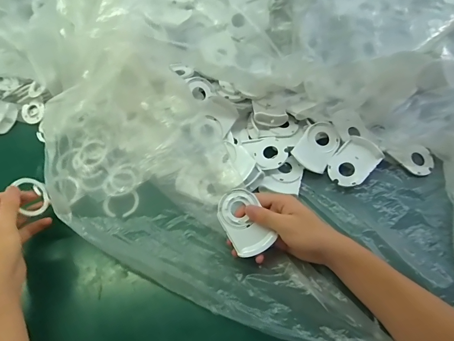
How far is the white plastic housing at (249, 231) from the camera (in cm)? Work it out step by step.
Edges: (229, 193), (262, 253)
Real span ≈ 8.7 cm
Apparent span = sqrt((262 - 229)^2 + (253 - 193)^2) = 68 px
Focal length ≈ 310 px
Distance = focal length * real span / apparent span = 310 * 8.7 / 68 = 39.7 cm
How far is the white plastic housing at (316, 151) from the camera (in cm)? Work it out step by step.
Edges: (332, 125), (303, 166)
Real span ≈ 7.9 cm
Apparent span = sqrt((332 - 303)^2 + (166 - 125)^2) = 50 px
Distance = focal length * real span / apparent span = 310 * 7.9 / 50 = 49.0 cm
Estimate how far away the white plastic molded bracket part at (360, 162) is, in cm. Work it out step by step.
Edges: (374, 143), (338, 184)
Real span ≈ 8.2 cm
Apparent span = sqrt((374 - 338)^2 + (184 - 143)^2) = 55 px
Distance = focal length * real span / apparent span = 310 * 8.2 / 55 = 46.2 cm
